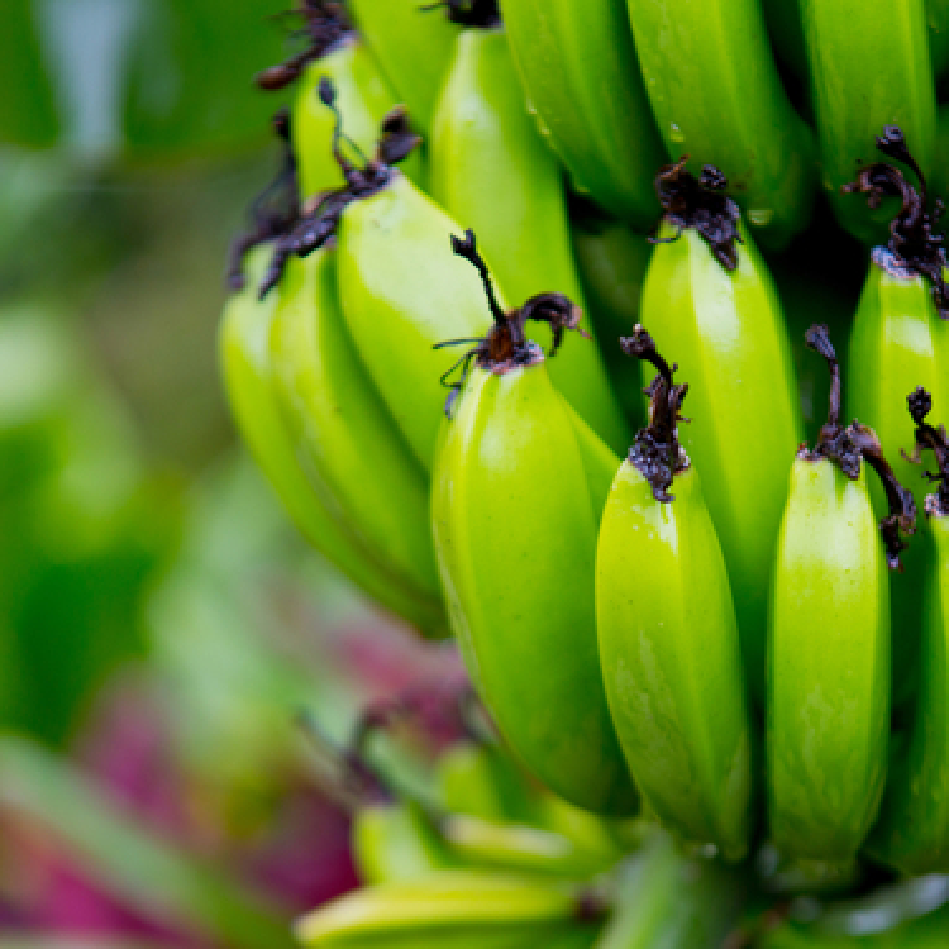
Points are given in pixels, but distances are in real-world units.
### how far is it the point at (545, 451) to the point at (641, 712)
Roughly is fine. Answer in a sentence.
The direct distance between the point at (545, 451) and the point at (641, 712) works out to 6 centimetres.

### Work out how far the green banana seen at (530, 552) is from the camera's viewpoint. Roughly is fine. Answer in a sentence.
From the lens, the green banana seen at (530, 552) is about 36 centimetres away.

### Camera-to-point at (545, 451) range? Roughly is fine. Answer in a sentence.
The point at (545, 451) sits 35 centimetres from the camera.

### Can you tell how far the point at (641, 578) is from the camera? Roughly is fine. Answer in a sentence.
The range from the camera to the point at (641, 578) is 34 centimetres.

